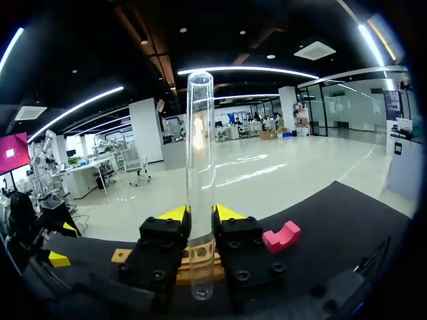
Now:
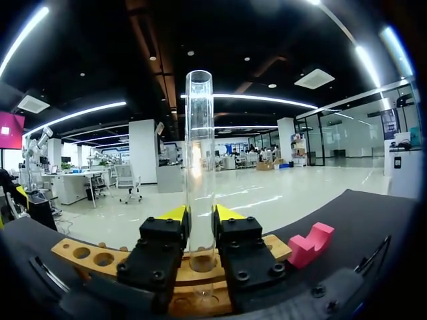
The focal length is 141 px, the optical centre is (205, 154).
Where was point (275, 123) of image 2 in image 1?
[277, 91]
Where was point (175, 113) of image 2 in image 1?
[174, 89]
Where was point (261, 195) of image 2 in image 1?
[265, 165]
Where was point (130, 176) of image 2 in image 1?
[137, 158]
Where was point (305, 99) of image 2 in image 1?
[306, 69]
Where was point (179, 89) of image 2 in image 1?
[176, 66]
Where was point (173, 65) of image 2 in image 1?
[166, 43]
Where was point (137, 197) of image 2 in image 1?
[145, 177]
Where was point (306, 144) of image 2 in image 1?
[309, 113]
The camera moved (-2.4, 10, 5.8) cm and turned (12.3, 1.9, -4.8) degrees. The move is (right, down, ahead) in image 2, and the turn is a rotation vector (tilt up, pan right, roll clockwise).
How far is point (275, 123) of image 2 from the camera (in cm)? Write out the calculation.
Match in image 1: (277, 91)
Lens distortion: too large to triangulate
Estimated depth ≈ 575.8 cm
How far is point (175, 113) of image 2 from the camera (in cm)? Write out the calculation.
Match in image 1: (174, 89)
Lens distortion: too large to triangulate
Estimated depth ≈ 482.2 cm
